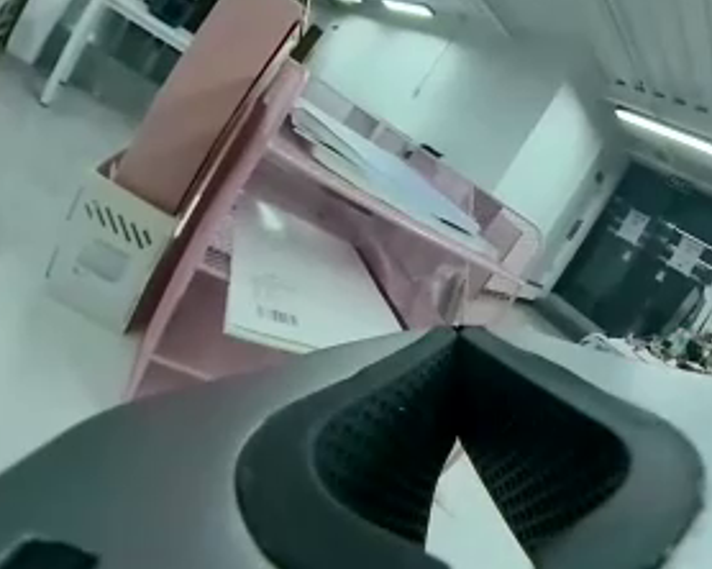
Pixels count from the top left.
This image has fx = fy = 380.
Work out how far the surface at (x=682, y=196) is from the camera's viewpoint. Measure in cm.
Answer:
roughly 359 centimeters
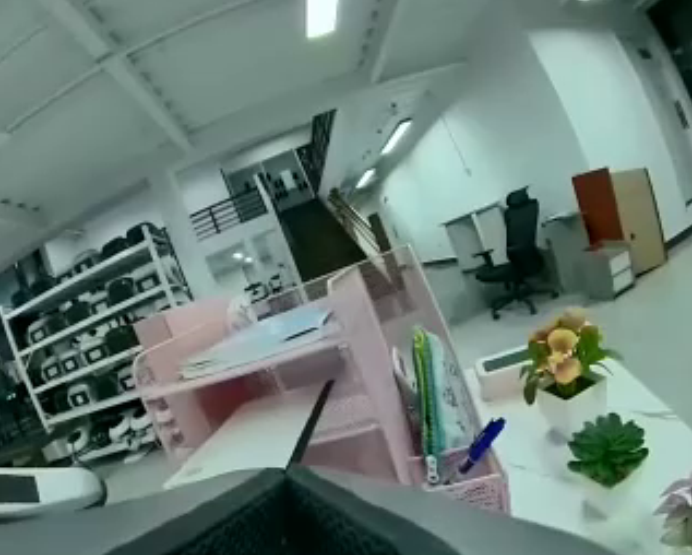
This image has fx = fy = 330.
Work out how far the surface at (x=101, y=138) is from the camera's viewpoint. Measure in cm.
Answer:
roughly 238 centimeters
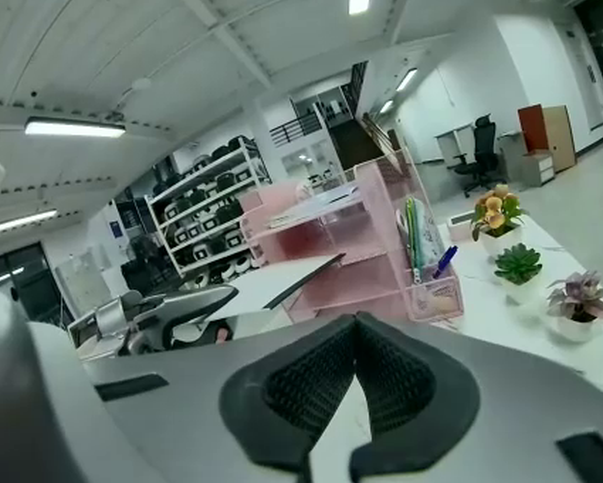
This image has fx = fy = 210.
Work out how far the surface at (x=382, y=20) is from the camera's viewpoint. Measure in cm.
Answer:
roughly 187 centimeters
